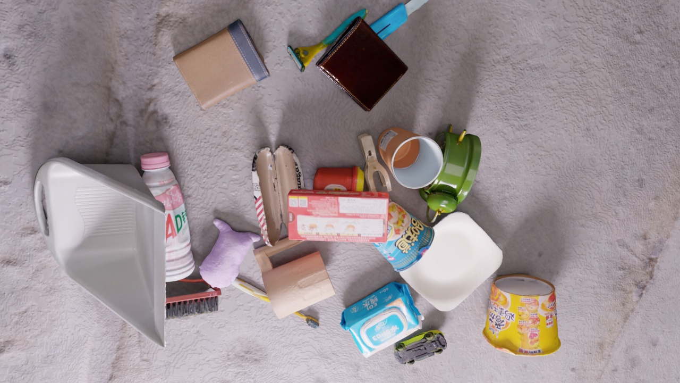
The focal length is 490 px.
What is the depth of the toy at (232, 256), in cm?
80.2
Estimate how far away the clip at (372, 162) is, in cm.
81.4
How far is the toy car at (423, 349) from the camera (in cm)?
94.4
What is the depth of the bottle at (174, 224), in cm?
75.8
